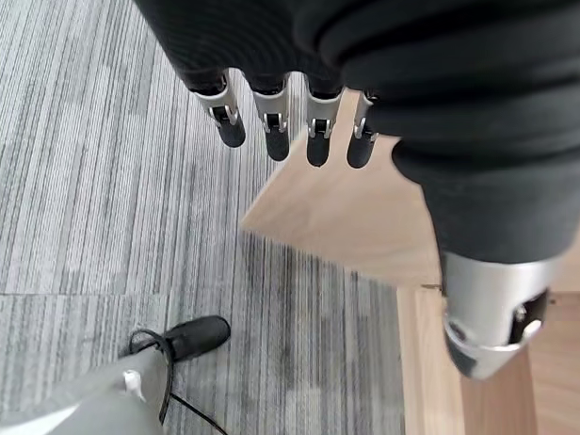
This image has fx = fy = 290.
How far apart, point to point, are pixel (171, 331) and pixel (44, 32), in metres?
My estimate is 0.641 metres.
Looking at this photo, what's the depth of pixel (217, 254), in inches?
Estimated at 23.6 inches.
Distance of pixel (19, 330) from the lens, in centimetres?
Depth: 47.9 centimetres.
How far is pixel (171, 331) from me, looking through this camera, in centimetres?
Around 52.2 centimetres.
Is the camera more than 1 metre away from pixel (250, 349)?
no
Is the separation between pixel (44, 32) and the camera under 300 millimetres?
no
